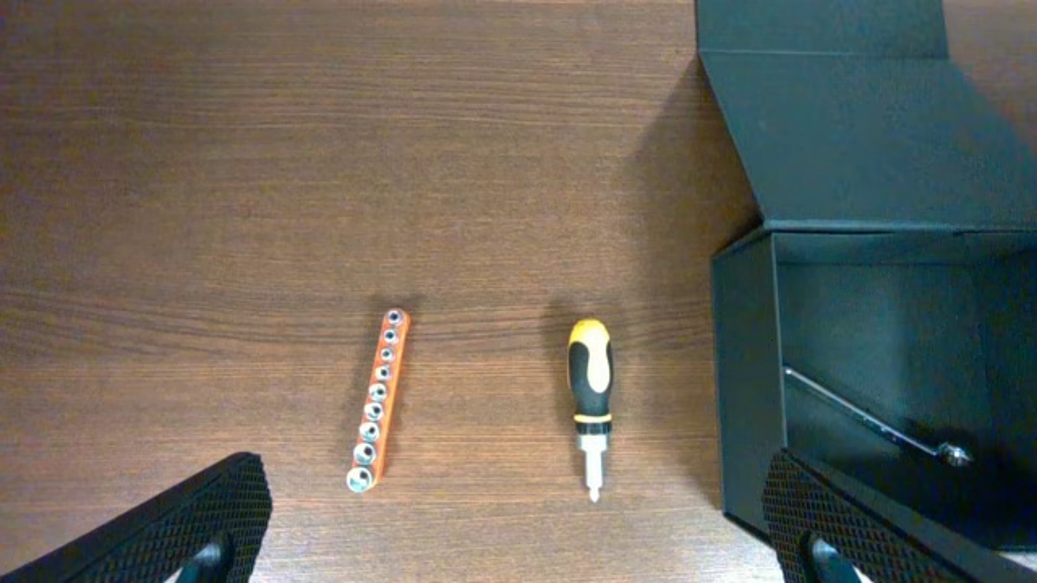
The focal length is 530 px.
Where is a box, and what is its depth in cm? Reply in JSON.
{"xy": [877, 284], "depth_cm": 38.5}
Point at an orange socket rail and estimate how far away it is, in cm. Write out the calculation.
Location: (383, 387)
Edge pixels: (361, 491), (400, 310)
Apparent span = √((400 − 361)² + (491 − 310)²) = 185 px
Physical span ≈ 11.9 cm
Depth = focal length × physical span ÷ apparent span = 530 × 11.9 ÷ 185 = 34.1 cm
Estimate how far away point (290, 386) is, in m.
0.363
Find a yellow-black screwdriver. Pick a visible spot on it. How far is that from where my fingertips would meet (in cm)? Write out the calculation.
Where the fingertips would meet: at (515, 478), depth ≈ 9.5 cm
Yellow-black screwdriver: at (588, 339), depth ≈ 34.5 cm
Forward = object depth − fingertip depth = 34.5 − 9.5 = 25.0 cm
Right of the fingertips ≈ 4.6 cm
Down from the fingertips ≈ -0.3 cm
Distance = √(forward² + right² + down²) = √(25.0² + 4.6² + (-0.3)²) = 25.4 cm
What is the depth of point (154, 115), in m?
0.392
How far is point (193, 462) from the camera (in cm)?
35.3
